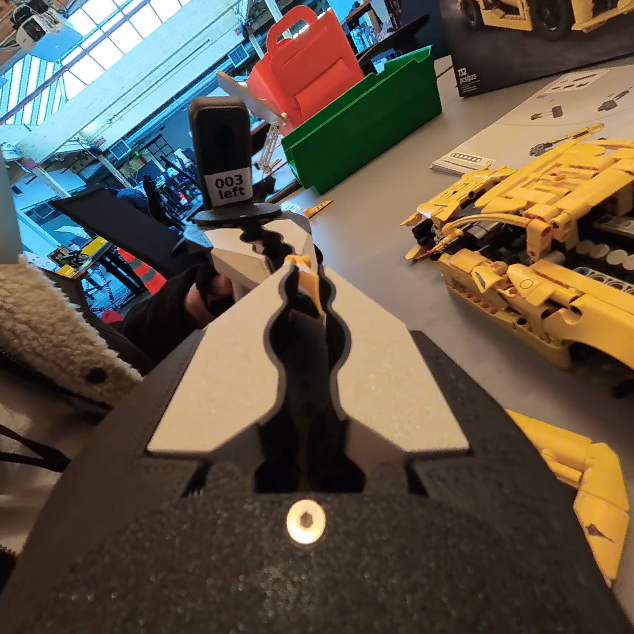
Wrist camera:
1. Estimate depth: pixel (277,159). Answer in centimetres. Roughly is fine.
about 110 centimetres
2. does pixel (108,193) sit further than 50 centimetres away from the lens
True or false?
true
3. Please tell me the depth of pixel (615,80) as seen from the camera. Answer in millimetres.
about 324 millimetres
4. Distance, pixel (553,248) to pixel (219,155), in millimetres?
about 240 millimetres
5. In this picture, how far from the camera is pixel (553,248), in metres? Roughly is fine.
about 0.18 metres
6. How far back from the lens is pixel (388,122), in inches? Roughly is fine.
about 22 inches
